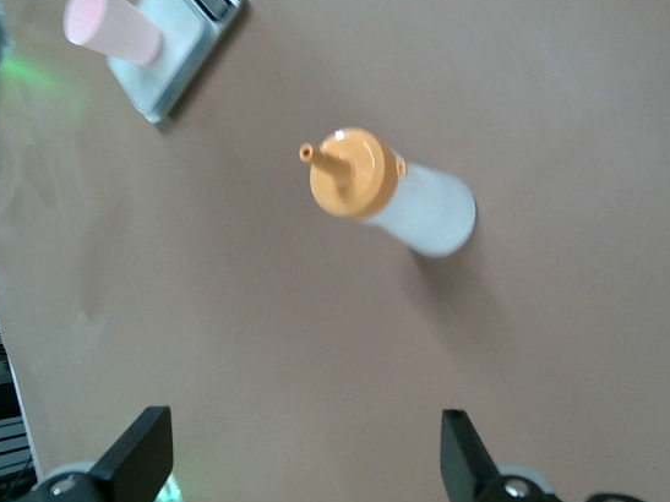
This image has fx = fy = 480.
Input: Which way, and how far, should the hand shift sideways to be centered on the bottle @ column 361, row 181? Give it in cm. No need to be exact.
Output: Right 2 centimeters.
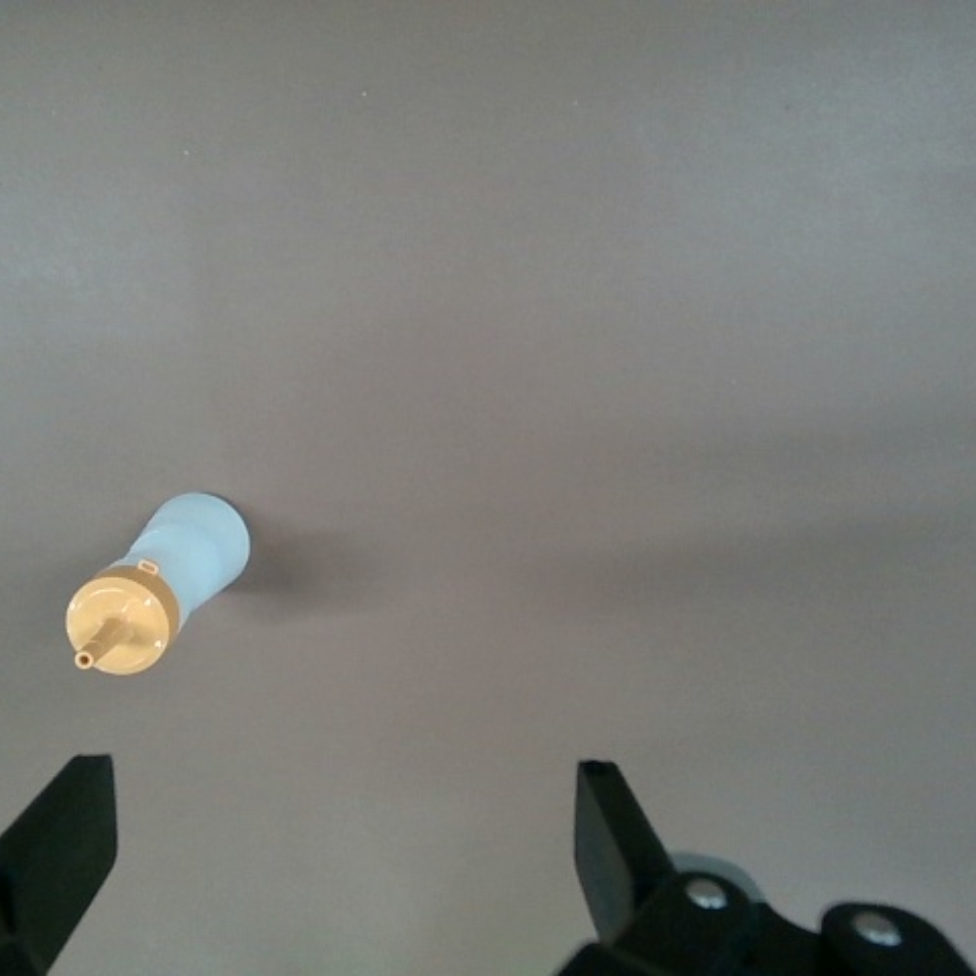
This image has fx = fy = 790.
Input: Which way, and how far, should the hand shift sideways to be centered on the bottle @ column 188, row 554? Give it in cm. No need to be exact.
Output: Left 11 centimeters.
